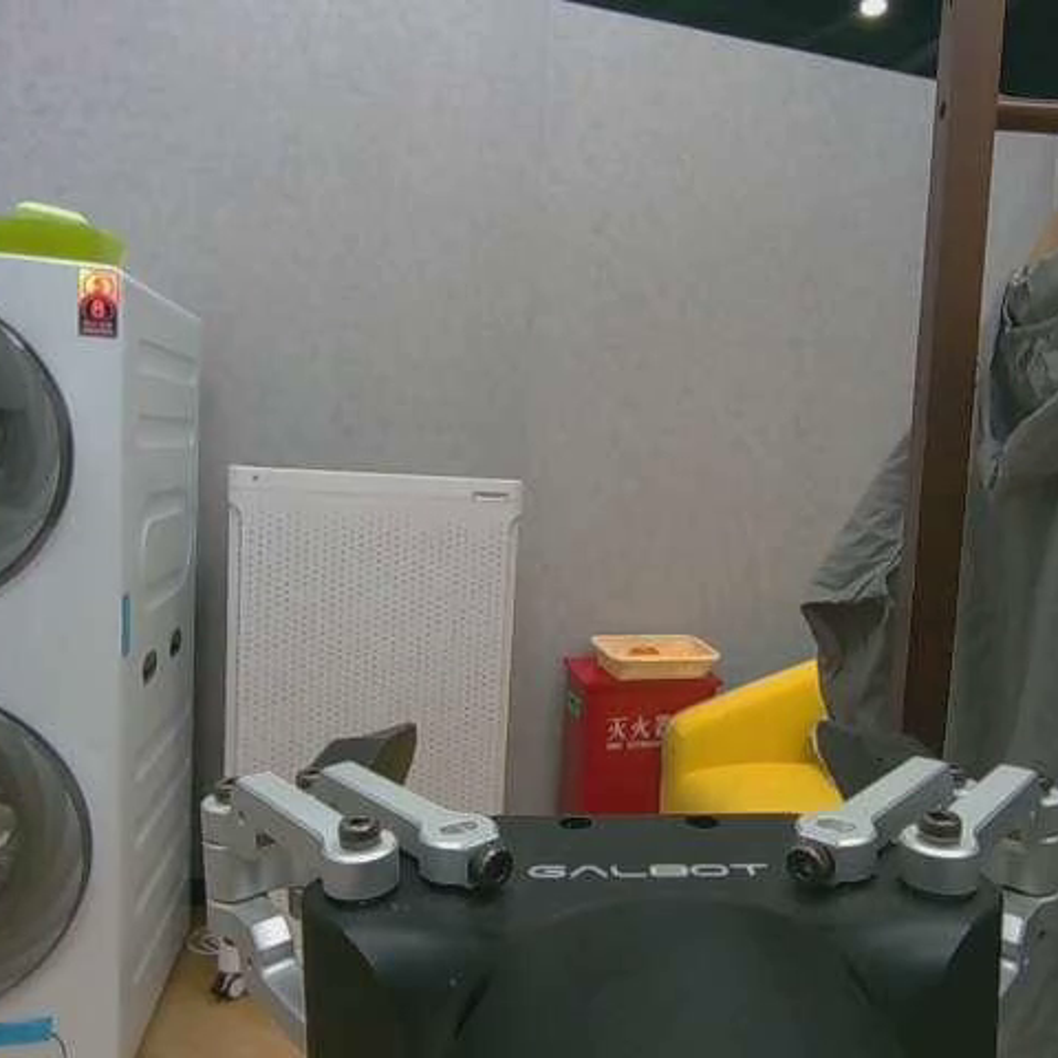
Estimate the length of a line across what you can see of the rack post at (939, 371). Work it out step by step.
Actual size ≈ 4.3 cm
Edge pixels: (916, 370), (973, 374)
Size in pixels = √((973 − 916)² + (374 − 370)²) = 57 px
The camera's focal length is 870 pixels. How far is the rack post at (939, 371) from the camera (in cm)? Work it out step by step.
Distance = focal length × actual size / size in pixels = 870 × 4.3 / 57 = 65.6 cm
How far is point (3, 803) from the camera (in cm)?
130.2
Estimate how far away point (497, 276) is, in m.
2.082
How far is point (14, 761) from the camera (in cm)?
128.1
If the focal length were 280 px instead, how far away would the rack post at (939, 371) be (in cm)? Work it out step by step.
Distance = focal length × actual size / size in pixels = 280 × 4.3 / 57 = 21.1 cm
